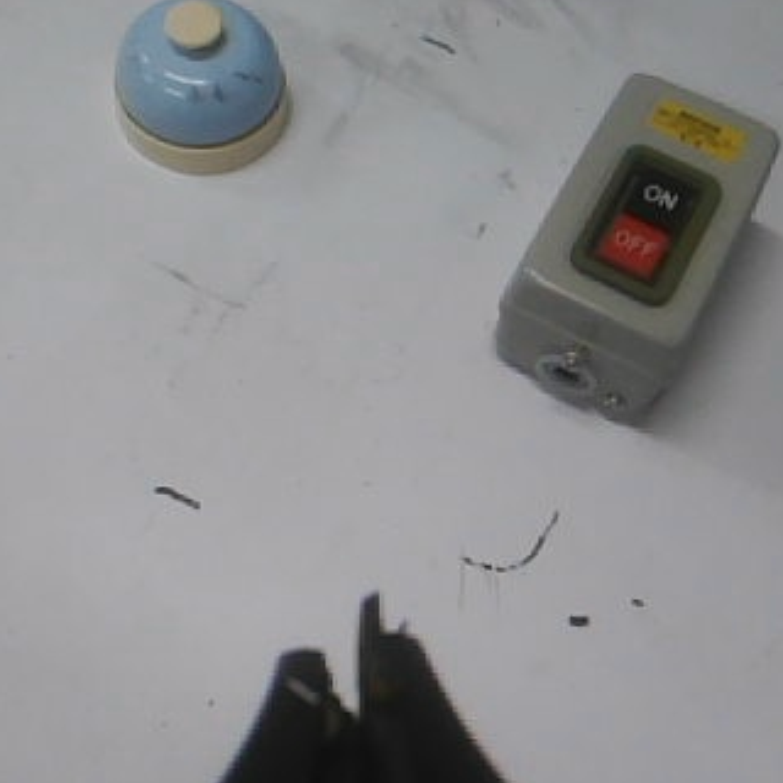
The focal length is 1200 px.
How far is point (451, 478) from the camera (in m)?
0.388
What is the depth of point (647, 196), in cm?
37.4
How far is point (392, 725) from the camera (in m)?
0.095
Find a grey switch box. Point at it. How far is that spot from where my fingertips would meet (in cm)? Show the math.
Where the fingertips would meet: pixel (363, 740), depth ≈ 11.7 cm
Grey switch box: pixel (615, 280), depth ≈ 36.0 cm
Ahead = object depth - fingertip depth = 36.0 - 11.7 = 24.3 cm
Right of the fingertips ≈ 8.1 cm
Down from the fingertips ≈ -7.1 cm
Distance = √(ahead² + right² + down²) = √(24.3² + 8.1² + (-7.1)²) = 26.6 cm
